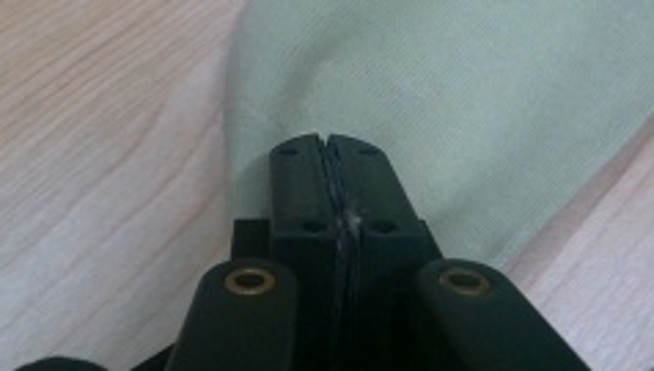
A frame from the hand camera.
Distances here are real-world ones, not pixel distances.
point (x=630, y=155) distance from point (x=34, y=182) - 12 cm
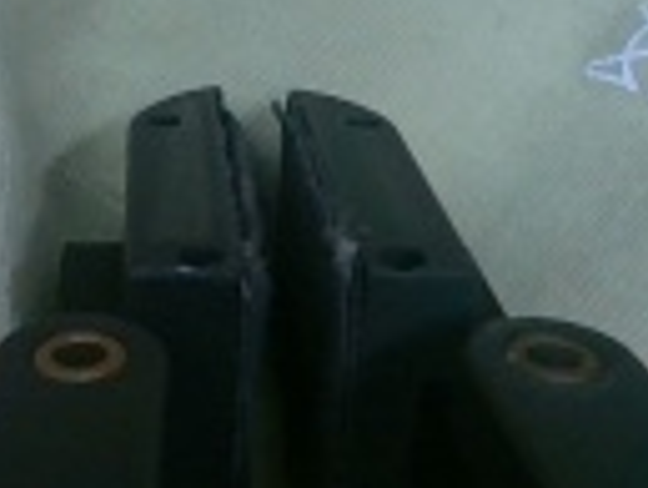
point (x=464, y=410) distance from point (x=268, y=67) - 4 cm
